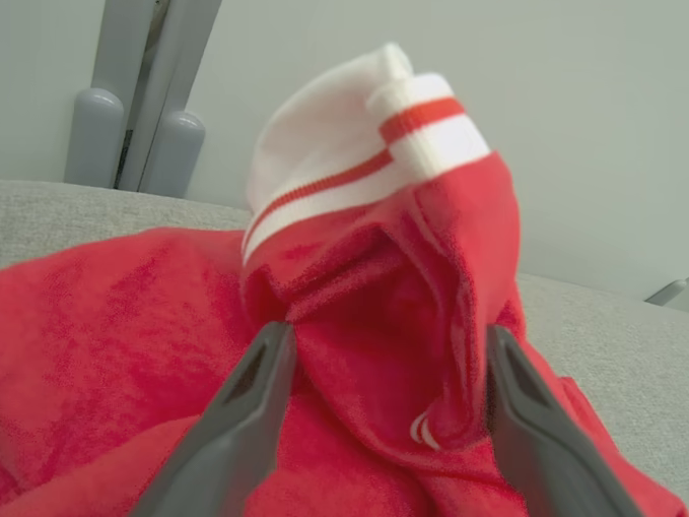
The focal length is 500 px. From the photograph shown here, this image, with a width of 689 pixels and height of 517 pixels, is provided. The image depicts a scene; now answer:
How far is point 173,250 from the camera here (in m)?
0.133

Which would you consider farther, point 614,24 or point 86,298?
point 614,24

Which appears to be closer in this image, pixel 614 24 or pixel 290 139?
pixel 290 139

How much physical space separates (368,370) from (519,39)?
1.565 ft

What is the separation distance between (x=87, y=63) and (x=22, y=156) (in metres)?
0.122

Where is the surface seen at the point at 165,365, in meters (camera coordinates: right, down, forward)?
(-0.042, 0.026, 0.119)

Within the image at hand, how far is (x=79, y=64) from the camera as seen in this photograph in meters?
0.434

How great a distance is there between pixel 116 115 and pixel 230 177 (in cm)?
12.7

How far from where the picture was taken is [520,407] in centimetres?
8.5

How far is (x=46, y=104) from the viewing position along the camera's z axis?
17.83 inches

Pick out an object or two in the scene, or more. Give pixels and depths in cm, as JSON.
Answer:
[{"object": "clothing", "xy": [102, 338], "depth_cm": 11.5}]

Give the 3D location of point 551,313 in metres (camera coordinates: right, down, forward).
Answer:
(0.147, 0.039, 0.346)

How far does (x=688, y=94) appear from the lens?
1.906ft

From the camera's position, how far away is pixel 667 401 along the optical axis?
1.064ft

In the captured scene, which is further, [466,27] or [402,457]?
[466,27]

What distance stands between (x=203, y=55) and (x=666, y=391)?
0.456 metres

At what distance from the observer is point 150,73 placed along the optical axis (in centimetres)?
45.6

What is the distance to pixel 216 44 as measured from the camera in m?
0.445
